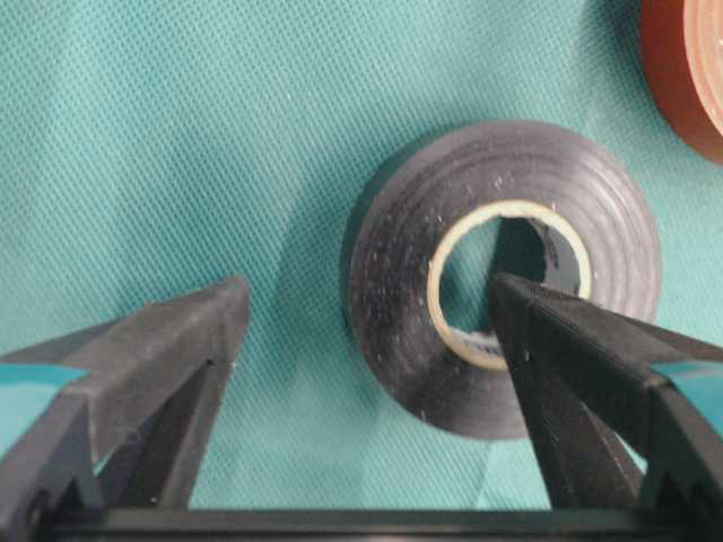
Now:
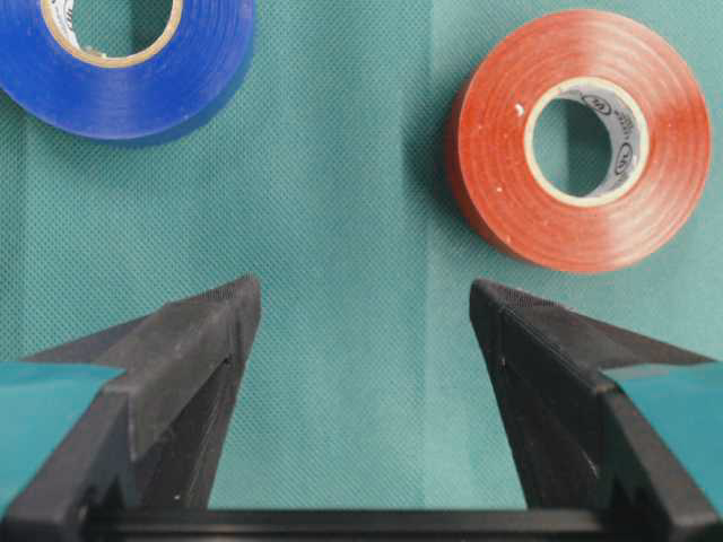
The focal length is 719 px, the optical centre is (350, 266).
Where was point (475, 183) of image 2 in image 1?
[696, 26]
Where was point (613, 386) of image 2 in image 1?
on the gripper
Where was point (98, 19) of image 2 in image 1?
out of view
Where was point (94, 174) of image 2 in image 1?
out of view
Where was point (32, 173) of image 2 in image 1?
out of view
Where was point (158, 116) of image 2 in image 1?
out of view
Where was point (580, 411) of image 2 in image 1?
on the gripper
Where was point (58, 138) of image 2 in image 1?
out of view
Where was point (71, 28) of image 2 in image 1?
out of view
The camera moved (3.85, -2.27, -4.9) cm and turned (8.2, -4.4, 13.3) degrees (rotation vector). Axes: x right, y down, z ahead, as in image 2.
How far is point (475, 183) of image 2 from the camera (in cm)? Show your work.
Same point in image 1: (696, 26)
Lens distortion: small
Without the rotation = (696, 26) rotated by (-8.2, 4.4, -13.3) degrees = (695, 51)
Disparity in x = 695 − 475 = 220 px
Pixels from centre = 695 − 350 = 345 px
Depth = (focal length × move right − pixels from centre × move ahead) / disparity = (719 × 3.85 − 345 × (-4.9)) / 220 = (2768.15 − (-1690.5)) / 220 = 4458.65 / 220 = 20.3 cm
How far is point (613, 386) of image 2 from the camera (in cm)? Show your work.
Same point in image 1: it moves with the camera, so can't triangulate
Depth ≈ 9.8 cm
